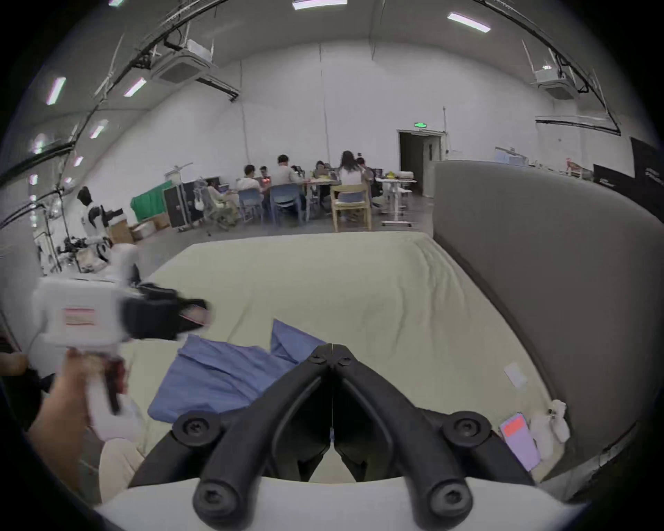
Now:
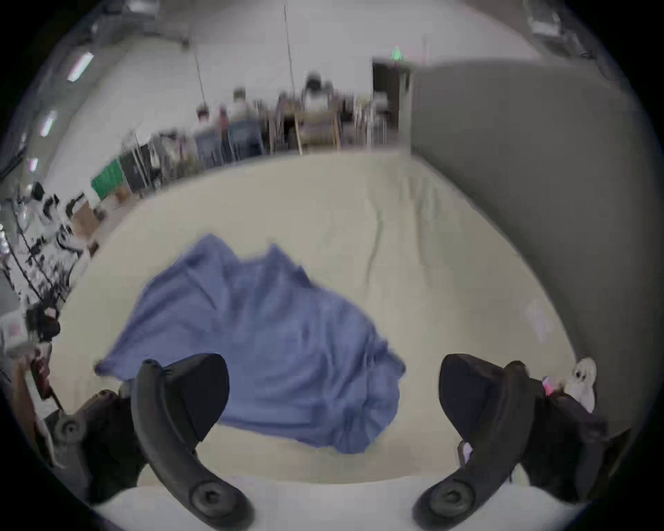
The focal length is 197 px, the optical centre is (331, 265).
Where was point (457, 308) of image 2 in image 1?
[452, 374]
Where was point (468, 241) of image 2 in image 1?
[470, 322]
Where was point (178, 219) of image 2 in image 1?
[232, 276]
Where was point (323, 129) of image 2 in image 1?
[356, 198]
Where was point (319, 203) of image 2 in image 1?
[356, 286]
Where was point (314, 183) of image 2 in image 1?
[351, 265]
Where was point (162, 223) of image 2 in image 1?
[215, 275]
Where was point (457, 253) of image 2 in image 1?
[459, 333]
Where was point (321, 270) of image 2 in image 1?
[359, 344]
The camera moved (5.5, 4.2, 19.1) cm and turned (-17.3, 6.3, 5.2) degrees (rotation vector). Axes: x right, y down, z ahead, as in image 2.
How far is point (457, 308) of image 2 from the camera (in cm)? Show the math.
In image 1: (452, 374)
Lens distortion: too large to triangulate
Depth by eye ≈ 32.3 cm
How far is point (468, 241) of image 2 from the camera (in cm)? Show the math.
In image 1: (470, 322)
Lens distortion: too large to triangulate
Depth by eye ≈ 46.7 cm
